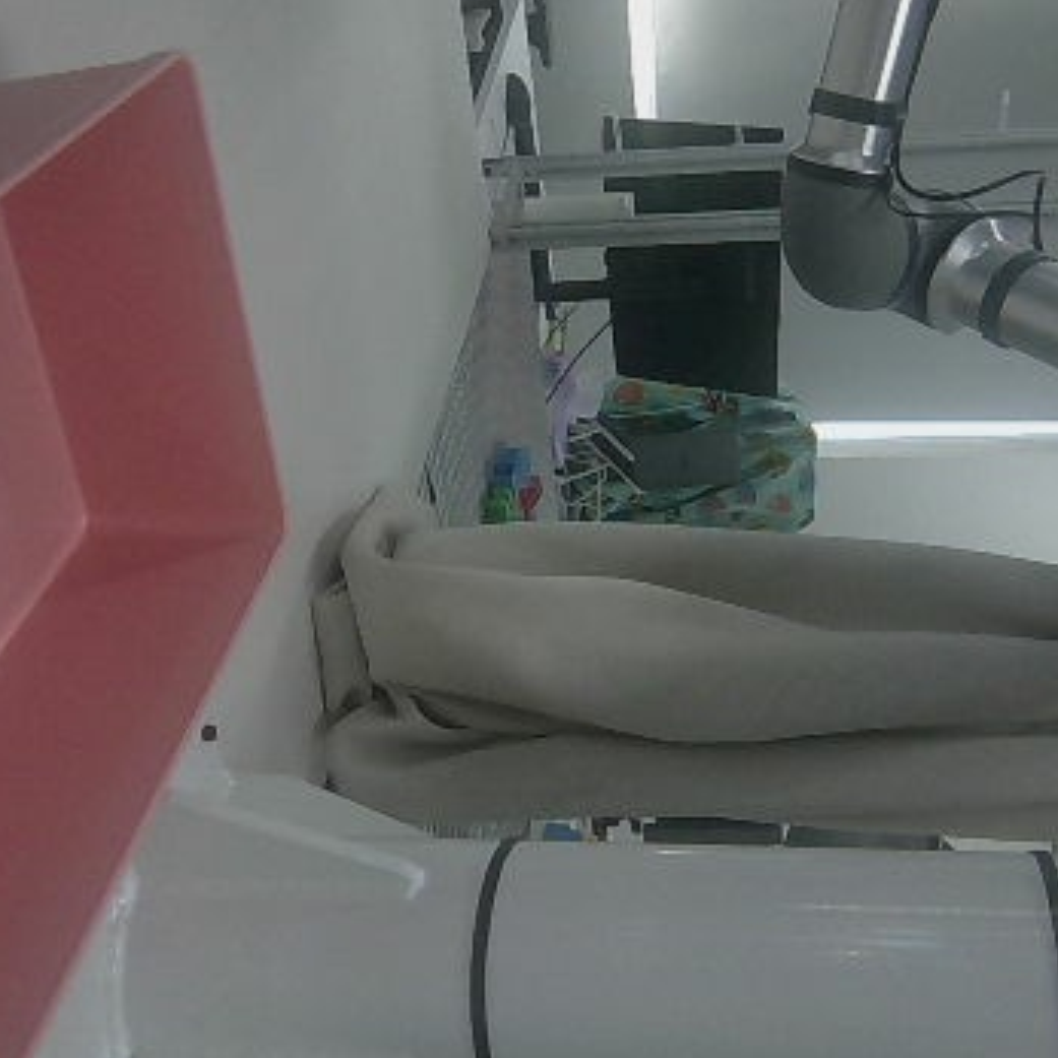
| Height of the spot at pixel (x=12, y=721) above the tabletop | 2.8 centimetres |
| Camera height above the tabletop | 32.1 centimetres |
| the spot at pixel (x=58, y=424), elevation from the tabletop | 0.0 centimetres |
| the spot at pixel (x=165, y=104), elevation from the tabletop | 8.8 centimetres |
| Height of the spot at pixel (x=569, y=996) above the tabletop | 23.7 centimetres |
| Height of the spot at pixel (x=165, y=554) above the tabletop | 4.8 centimetres |
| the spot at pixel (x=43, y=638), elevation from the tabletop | 1.6 centimetres |
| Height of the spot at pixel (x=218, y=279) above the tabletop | 9.4 centimetres |
